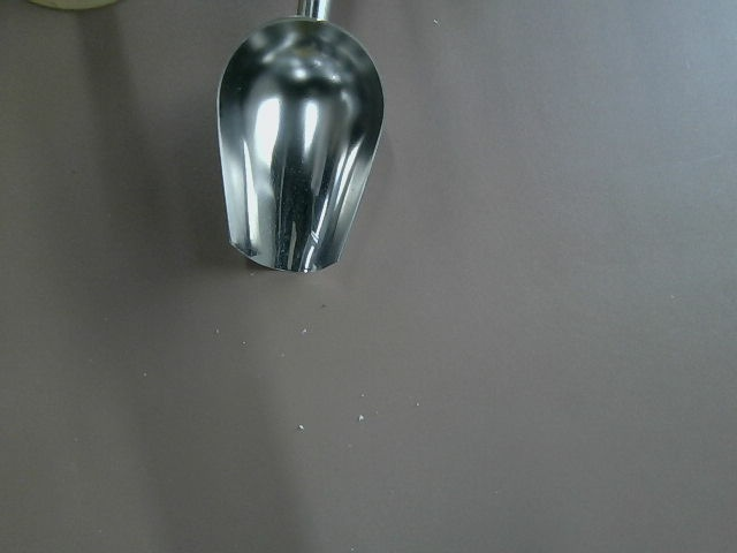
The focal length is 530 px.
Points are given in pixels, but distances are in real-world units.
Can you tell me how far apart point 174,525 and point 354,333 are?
0.171 meters

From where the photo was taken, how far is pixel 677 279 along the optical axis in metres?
0.354

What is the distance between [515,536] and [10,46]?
0.457 m

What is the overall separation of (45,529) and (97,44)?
0.315 metres

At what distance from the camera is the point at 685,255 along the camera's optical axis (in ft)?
1.161

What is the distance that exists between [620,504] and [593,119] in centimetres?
25.6

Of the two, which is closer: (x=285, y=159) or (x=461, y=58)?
(x=285, y=159)

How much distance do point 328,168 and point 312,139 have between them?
0.019 metres

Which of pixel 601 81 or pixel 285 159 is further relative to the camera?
pixel 601 81

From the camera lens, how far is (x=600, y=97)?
1.152 ft

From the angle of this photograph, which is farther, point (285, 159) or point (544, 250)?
point (544, 250)

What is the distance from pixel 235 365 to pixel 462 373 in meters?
0.148

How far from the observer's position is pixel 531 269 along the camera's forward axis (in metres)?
0.351

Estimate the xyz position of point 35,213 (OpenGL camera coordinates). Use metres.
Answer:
(-0.215, 0.039, -0.341)

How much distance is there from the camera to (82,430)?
0.344 meters

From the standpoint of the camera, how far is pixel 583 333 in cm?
35.2

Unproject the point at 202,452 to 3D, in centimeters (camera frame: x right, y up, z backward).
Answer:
(-10.9, -11.5, -34.6)

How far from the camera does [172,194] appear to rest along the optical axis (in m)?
0.344

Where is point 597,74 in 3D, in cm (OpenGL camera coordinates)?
(15.0, 13.2, -35.1)

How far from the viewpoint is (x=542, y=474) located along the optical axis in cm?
35.3

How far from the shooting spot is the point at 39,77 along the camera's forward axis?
34.0cm
